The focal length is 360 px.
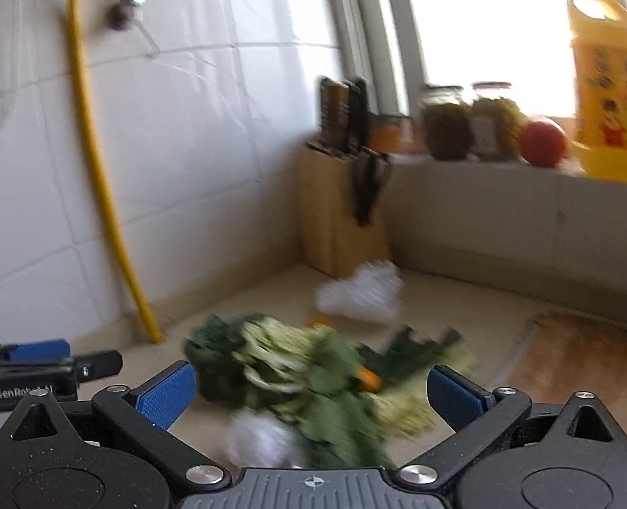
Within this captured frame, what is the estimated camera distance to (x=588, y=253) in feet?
1.173

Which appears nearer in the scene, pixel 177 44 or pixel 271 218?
pixel 177 44

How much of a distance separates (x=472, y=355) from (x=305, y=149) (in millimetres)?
380

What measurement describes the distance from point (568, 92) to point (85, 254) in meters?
0.750

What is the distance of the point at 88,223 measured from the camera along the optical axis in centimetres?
45.6

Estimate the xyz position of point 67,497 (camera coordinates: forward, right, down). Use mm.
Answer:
(40, -42, 40)

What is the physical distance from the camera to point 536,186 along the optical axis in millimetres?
394

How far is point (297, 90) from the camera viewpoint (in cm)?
65.1

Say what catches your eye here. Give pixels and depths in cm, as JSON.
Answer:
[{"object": "vegetable scraps", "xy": [314, 373], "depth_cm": 32.2}, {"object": "yellow pipe", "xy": [91, 150], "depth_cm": 42.9}]

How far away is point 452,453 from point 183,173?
0.561m

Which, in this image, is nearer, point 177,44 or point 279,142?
point 177,44

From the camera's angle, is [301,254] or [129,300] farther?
[301,254]

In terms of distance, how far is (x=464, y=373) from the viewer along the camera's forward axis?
1.089 feet

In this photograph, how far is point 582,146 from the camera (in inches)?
12.71

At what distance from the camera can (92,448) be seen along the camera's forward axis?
0.056 m

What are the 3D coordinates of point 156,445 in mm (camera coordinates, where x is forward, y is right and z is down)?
(62, -33, 39)

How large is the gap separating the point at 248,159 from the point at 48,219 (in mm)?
346

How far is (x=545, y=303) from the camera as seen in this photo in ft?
1.328
